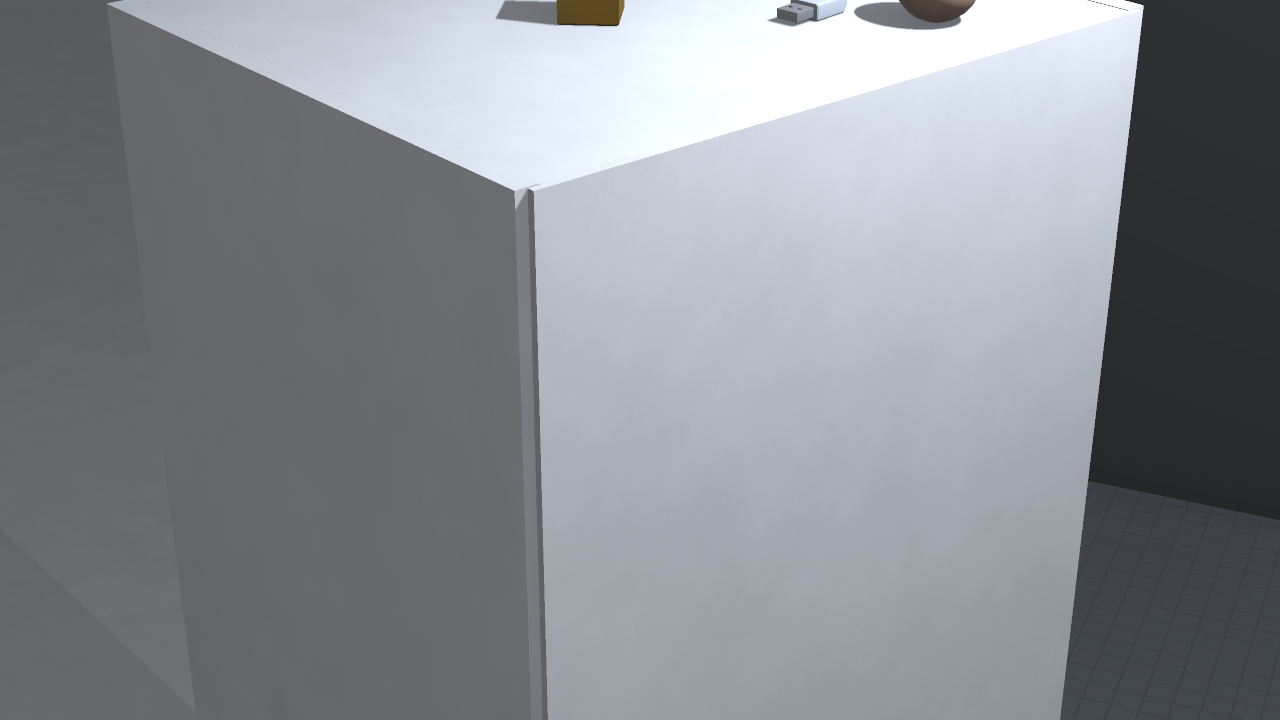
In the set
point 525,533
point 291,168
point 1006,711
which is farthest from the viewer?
point 1006,711

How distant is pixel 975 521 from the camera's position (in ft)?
3.100

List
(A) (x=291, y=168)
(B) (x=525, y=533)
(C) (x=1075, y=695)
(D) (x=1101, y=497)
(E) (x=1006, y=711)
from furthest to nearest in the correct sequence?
(D) (x=1101, y=497) > (C) (x=1075, y=695) > (E) (x=1006, y=711) > (A) (x=291, y=168) > (B) (x=525, y=533)

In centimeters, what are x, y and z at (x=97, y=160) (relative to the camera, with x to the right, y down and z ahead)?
(-122.9, -45.2, 436.9)

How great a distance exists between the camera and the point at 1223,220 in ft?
4.557

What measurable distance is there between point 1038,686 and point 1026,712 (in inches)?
0.61

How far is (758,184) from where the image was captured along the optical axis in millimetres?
761

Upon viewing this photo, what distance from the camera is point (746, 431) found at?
2.648ft

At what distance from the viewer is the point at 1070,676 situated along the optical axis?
1.285m

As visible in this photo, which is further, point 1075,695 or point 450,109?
point 1075,695

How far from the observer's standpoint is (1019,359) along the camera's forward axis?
0.922 m

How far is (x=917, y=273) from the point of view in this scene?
33.34 inches

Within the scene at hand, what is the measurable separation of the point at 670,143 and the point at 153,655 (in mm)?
2077

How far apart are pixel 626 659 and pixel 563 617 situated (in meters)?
0.048

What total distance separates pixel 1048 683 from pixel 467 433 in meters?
0.434

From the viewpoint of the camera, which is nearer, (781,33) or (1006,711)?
(781,33)

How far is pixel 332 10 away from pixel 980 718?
0.490 metres

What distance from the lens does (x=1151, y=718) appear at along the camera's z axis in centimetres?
124.4

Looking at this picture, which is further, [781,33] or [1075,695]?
[1075,695]

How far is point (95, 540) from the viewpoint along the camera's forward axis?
290.1 centimetres

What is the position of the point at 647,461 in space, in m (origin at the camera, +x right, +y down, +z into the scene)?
(0.003, 0.041, 0.773)

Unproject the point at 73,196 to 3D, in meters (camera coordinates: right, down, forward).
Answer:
(-1.225, -0.353, 4.169)

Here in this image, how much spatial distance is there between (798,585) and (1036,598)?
0.644ft
